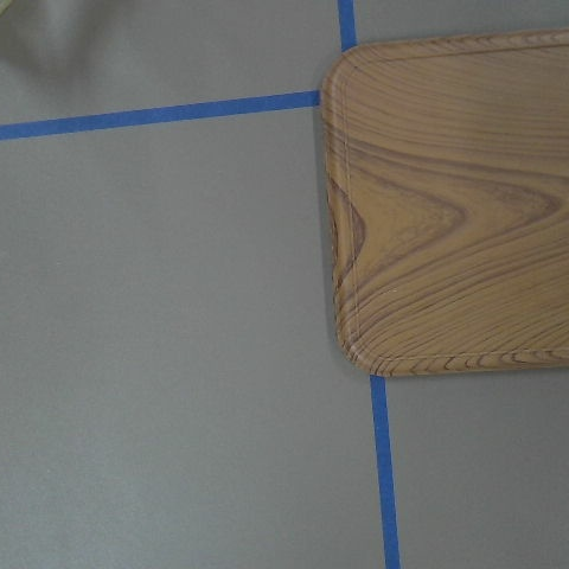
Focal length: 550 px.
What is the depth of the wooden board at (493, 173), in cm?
35.5
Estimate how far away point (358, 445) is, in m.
0.381
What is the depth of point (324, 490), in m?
0.384
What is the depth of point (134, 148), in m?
0.380
